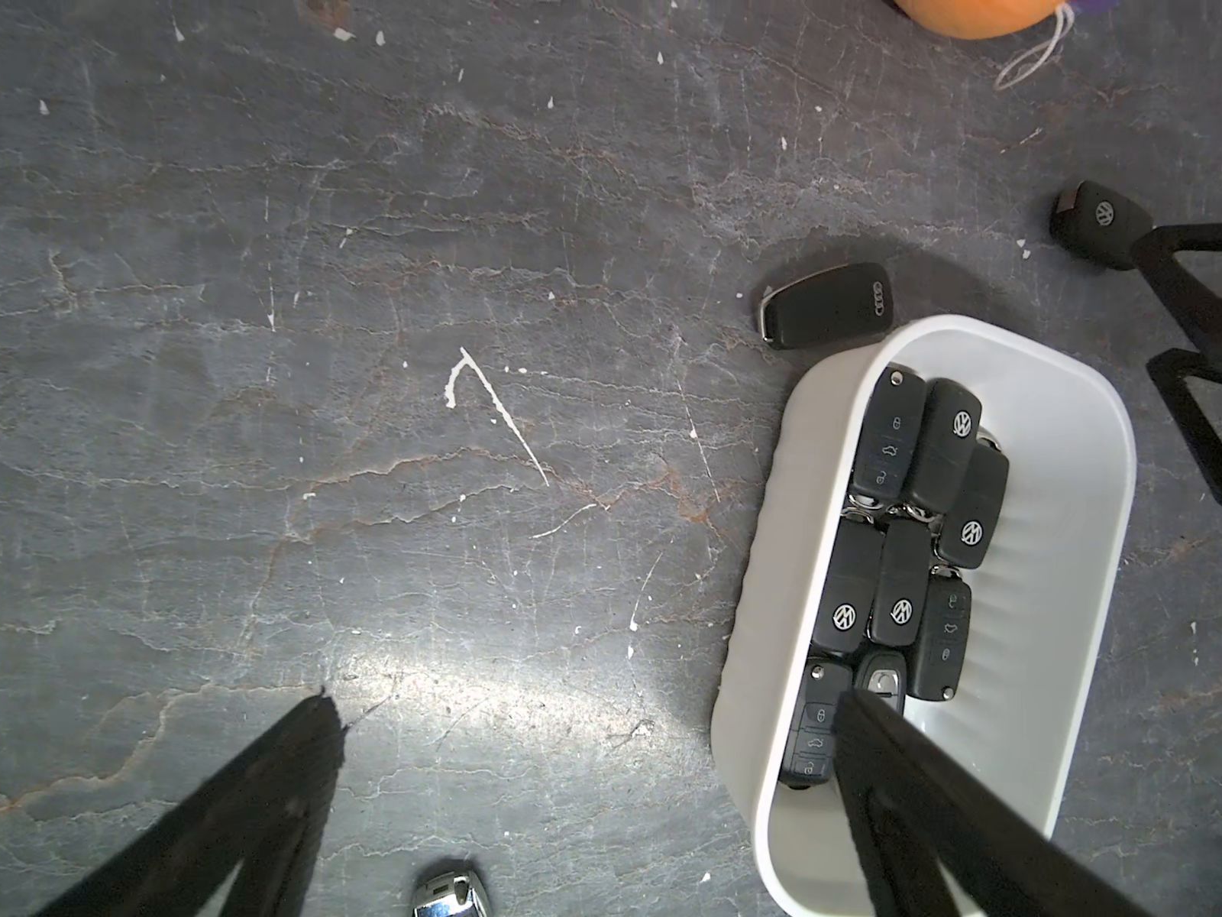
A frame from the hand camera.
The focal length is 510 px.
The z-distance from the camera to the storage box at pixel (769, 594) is 23 centimeters.
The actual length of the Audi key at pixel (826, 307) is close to 7 centimeters.
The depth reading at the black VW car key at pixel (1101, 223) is 29 centimeters.
